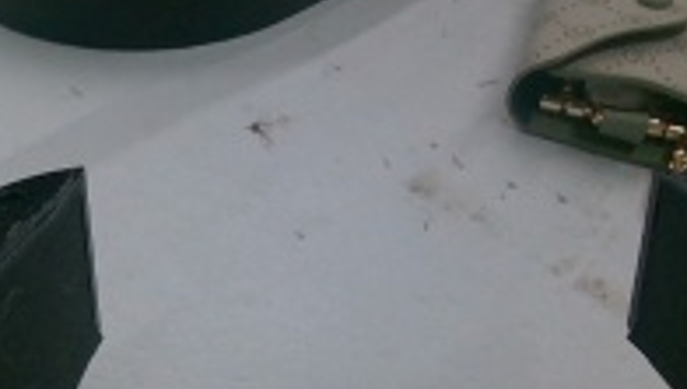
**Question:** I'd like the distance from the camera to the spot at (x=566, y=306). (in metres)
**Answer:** About 0.187m.

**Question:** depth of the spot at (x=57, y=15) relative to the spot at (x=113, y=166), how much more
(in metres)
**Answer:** About 0.032m.

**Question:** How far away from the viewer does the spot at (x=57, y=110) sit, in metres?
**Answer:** About 0.223m.

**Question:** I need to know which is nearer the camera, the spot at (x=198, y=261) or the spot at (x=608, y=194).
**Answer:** The spot at (x=198, y=261).

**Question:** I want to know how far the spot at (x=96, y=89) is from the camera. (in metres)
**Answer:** About 0.232m.

